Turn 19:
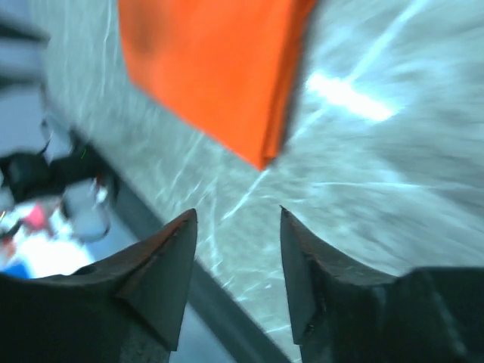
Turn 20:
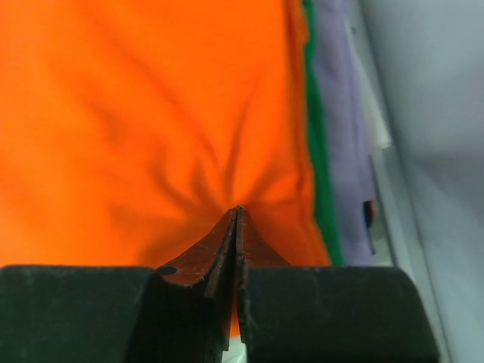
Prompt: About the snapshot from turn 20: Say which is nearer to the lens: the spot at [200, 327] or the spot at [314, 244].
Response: The spot at [200, 327].

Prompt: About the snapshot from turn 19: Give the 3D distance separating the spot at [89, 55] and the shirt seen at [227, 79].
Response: 33 cm.

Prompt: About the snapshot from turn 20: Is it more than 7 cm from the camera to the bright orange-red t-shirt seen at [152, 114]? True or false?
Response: True.

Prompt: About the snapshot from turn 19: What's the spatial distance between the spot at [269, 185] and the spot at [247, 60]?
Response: 10 cm.

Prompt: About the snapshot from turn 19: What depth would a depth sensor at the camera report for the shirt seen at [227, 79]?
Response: 22 cm.

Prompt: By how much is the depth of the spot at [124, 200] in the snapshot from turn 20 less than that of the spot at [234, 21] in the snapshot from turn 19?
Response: 5 cm.

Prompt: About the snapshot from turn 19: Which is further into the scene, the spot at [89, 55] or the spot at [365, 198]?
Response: The spot at [89, 55].

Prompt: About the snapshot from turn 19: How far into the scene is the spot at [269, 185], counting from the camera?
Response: 25 cm.

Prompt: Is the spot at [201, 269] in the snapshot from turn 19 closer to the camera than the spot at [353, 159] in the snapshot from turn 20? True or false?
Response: False.

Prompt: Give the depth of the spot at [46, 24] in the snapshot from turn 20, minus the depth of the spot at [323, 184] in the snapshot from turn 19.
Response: -6 cm.

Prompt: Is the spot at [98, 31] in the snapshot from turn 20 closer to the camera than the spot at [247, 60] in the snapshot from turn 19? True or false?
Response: True.

